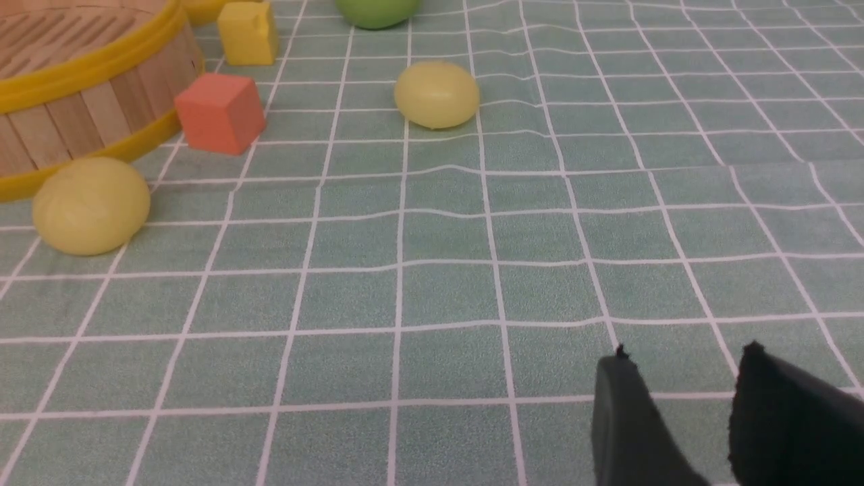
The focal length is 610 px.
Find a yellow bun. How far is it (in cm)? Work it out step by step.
Position in the image: (91, 201)
Edges: (66, 166), (117, 247)
Size in pixels = √((117 - 66)² + (247 - 166)²) = 96 px
Real size ≈ 5.3 cm
Distance = focal length · real size / size in pixels = 610 · 5.3 / 96 = 33.7 cm
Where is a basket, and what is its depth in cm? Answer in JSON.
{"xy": [100, 56], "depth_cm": 37.2}
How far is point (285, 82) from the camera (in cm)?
47.3
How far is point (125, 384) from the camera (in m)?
0.270
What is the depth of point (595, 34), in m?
0.490
